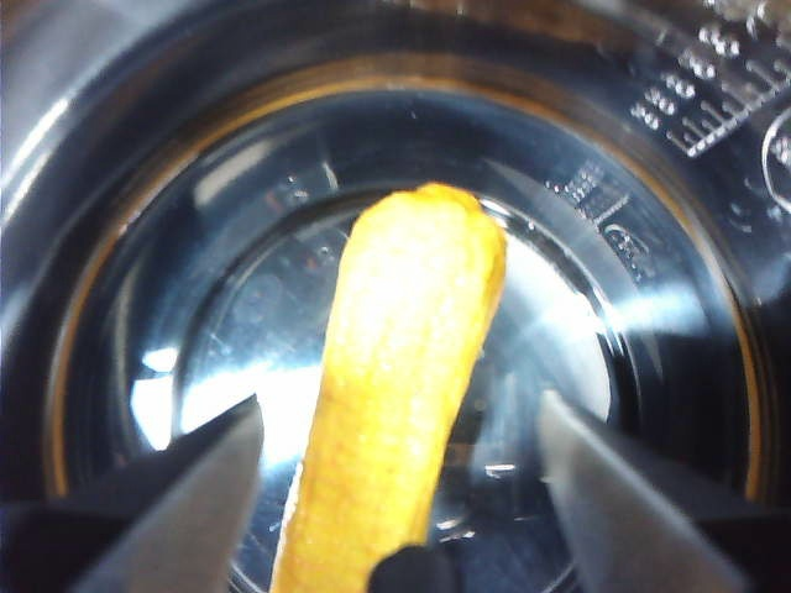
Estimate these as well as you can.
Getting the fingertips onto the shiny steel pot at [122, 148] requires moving 6 cm to the left, 6 cm up and 2 cm forward.
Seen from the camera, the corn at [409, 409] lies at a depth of 12 cm.
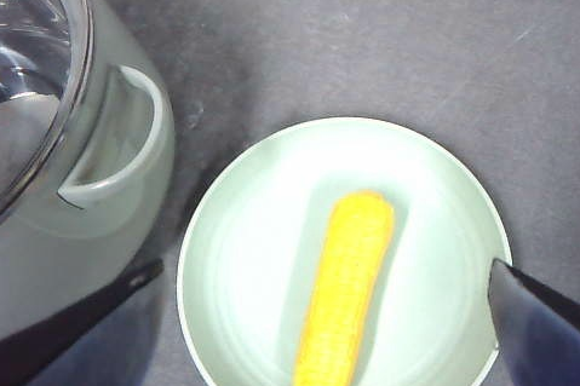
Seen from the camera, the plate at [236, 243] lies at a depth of 36 cm.
